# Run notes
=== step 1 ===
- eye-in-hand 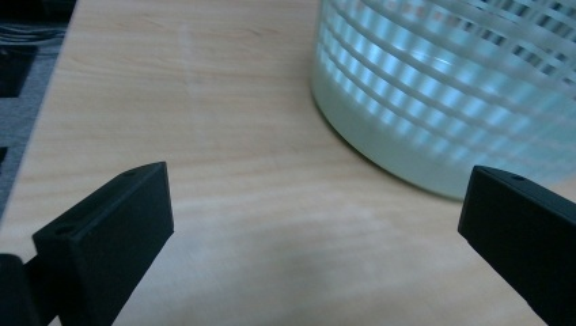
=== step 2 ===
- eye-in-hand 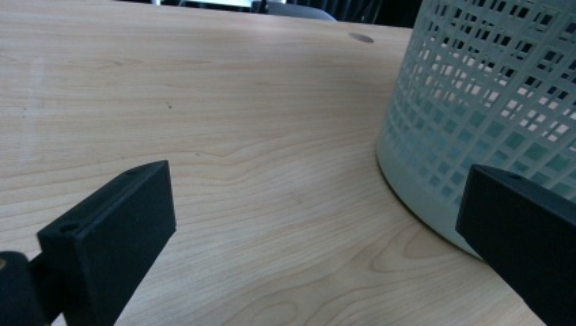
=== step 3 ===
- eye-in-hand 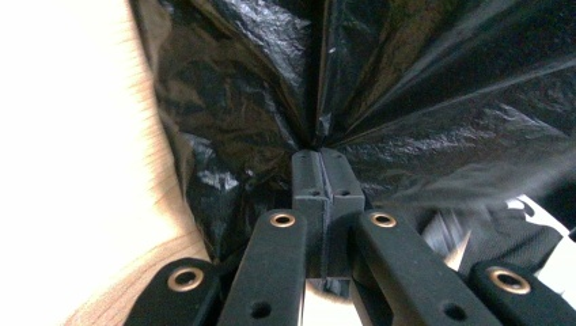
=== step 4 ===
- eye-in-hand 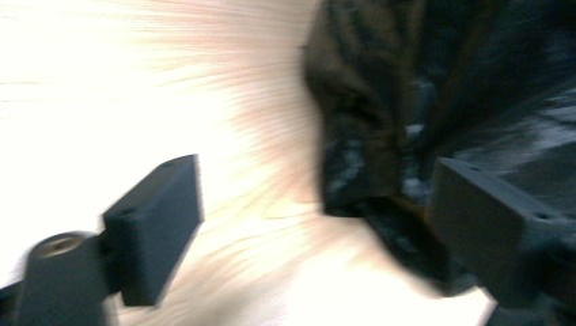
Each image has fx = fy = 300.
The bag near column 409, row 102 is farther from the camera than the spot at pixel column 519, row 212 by 8.6 cm.
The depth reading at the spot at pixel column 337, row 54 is 19.6 cm.
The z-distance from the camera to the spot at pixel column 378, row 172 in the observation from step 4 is 17.4 cm.
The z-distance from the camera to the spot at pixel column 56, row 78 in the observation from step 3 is 14.0 cm.
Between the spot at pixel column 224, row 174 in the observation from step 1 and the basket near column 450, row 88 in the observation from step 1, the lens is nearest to the basket near column 450, row 88 in the observation from step 1.
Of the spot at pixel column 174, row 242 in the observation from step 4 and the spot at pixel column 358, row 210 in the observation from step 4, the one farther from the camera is the spot at pixel column 358, row 210 in the observation from step 4.
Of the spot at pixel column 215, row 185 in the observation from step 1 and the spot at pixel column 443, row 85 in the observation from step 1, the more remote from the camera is the spot at pixel column 215, row 185 in the observation from step 1.
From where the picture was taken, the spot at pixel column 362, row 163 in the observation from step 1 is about 17.6 cm away.
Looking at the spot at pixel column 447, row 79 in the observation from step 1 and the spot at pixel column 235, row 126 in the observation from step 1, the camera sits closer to the spot at pixel column 447, row 79 in the observation from step 1.
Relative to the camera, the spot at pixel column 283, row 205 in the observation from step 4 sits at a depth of 18.2 cm.
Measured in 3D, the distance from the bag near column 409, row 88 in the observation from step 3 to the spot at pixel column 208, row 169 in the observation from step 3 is 8.2 cm.
